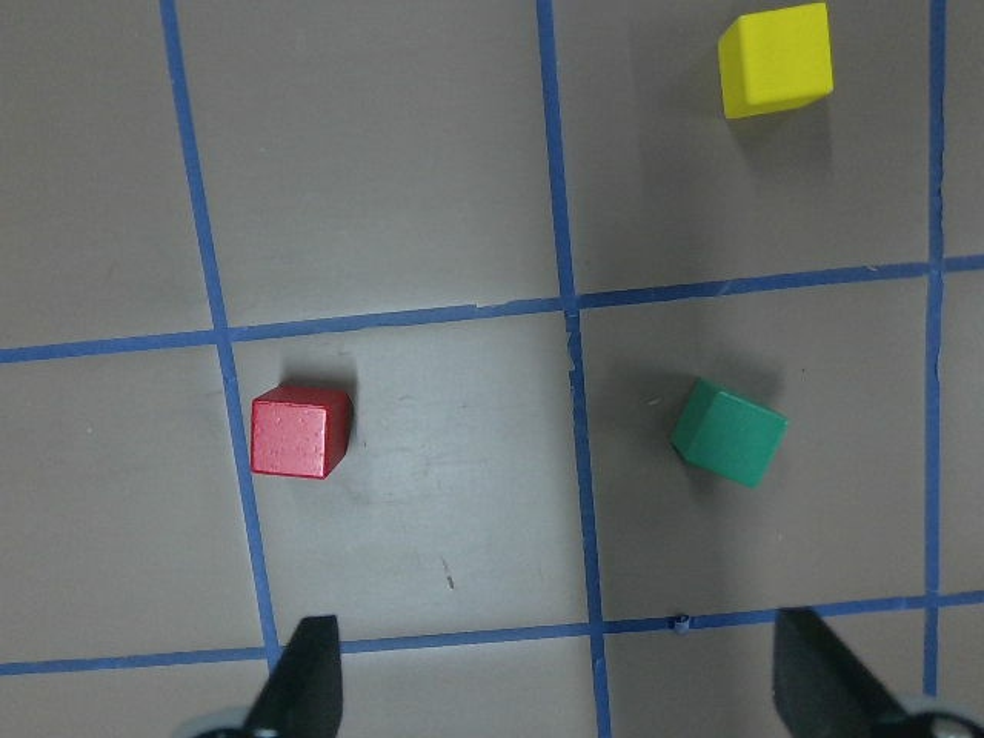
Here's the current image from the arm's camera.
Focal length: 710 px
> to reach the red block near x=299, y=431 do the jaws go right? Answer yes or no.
No
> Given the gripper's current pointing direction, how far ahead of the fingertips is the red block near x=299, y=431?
The forward offset of the red block near x=299, y=431 from the gripper's fingertips along the gripper's pointing direction is 29 centimeters.
